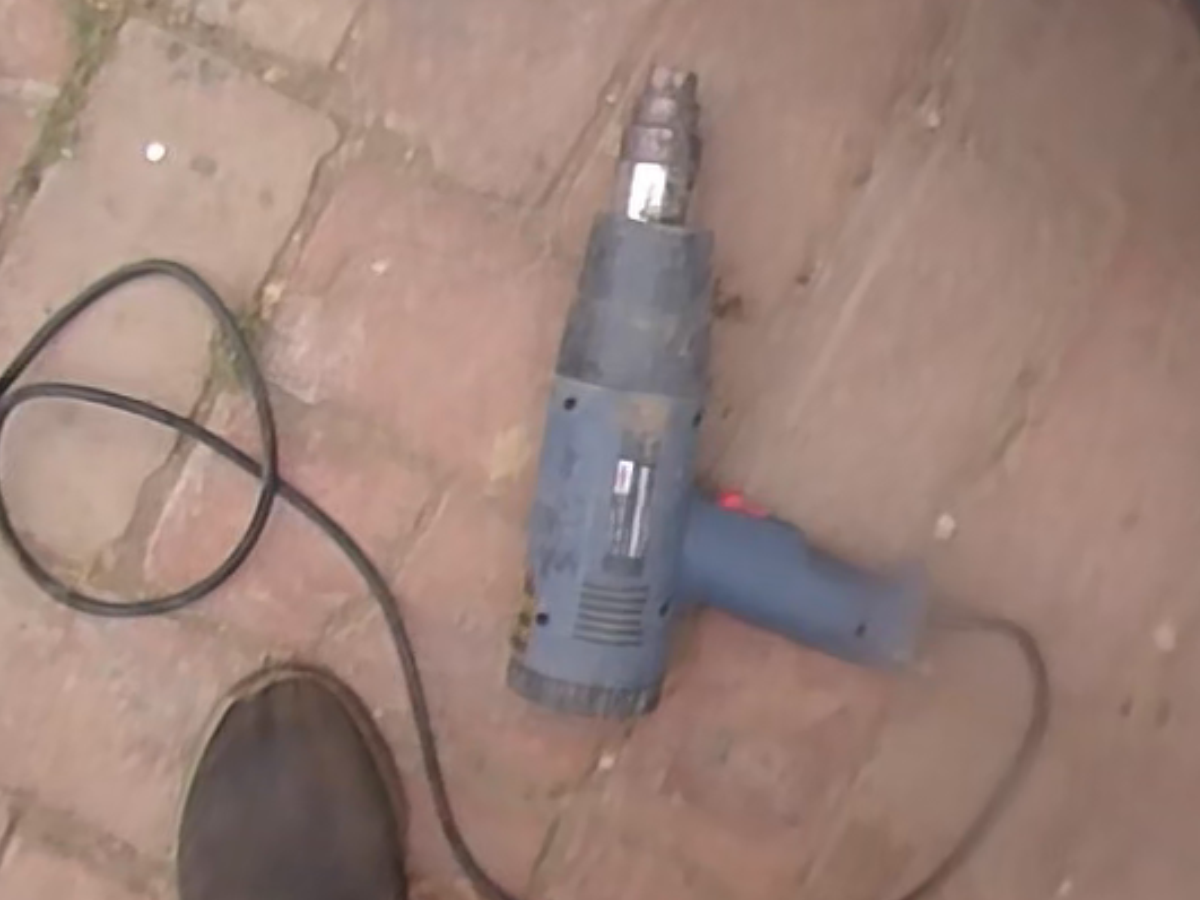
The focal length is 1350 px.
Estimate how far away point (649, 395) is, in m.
0.56
